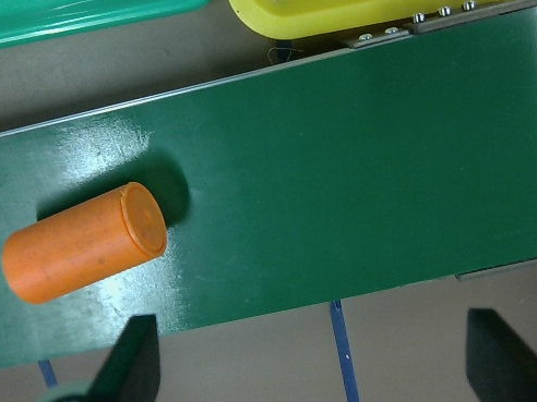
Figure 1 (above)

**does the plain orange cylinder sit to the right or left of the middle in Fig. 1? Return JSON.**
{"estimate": "left"}

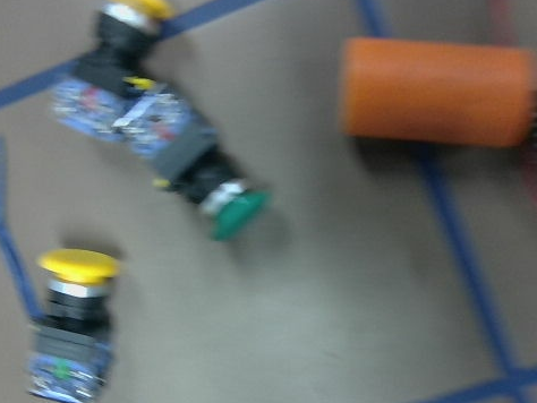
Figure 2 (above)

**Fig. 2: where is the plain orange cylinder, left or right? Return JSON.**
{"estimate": "right"}

